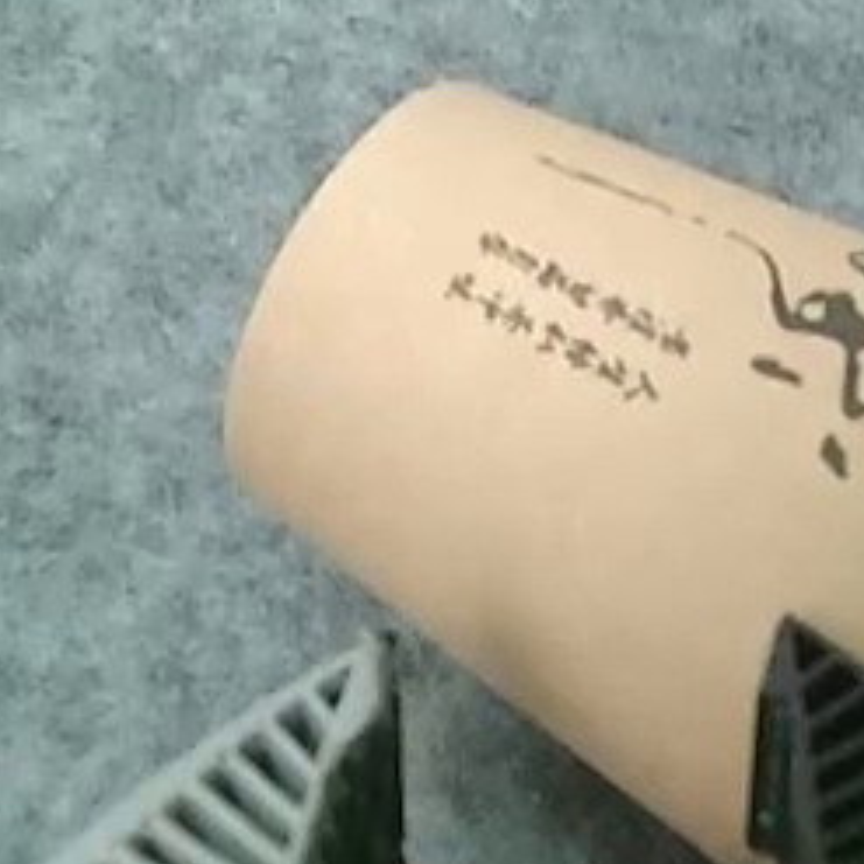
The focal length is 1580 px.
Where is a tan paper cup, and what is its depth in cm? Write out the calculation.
Pixel: (613, 414)
Edges: (613, 776), (808, 215)
Size in pixels = √((808 - 613)² + (776 - 215)²) = 594 px
Physical size ≈ 5.8 cm
Distance from the camera = focal length · physical size / size in pixels = 1580 · 5.8 / 594 = 15.4 cm
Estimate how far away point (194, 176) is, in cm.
22.2
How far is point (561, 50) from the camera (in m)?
0.236
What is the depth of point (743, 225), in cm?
15.4
